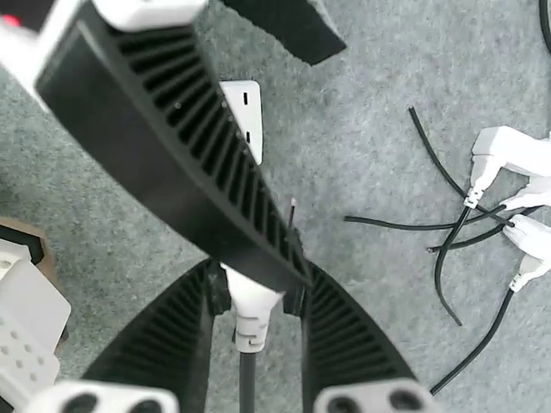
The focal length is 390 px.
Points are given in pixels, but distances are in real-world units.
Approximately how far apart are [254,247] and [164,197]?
2.2 centimetres

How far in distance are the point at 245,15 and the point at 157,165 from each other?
72 mm

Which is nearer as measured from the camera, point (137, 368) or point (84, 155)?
point (137, 368)

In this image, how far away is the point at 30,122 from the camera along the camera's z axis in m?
0.210

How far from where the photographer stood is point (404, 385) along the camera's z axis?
7.6cm

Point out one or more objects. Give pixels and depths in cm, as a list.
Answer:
- white plastic outlet block [243, 112]: 21.8 cm

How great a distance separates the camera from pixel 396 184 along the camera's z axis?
0.923ft

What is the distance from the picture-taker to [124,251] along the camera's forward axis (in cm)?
24.4

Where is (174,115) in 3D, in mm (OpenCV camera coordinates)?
(-22, -18, 79)

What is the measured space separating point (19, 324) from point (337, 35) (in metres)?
0.176

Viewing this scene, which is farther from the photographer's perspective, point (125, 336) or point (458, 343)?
point (458, 343)

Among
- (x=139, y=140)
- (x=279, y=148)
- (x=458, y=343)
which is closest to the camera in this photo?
(x=139, y=140)

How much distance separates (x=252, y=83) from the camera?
220 mm

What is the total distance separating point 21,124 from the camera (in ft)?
0.686

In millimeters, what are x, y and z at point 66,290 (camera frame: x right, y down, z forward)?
(-132, 51, 238)

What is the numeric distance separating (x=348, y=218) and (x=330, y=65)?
105mm

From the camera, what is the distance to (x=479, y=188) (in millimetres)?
275

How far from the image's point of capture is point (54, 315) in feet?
0.654
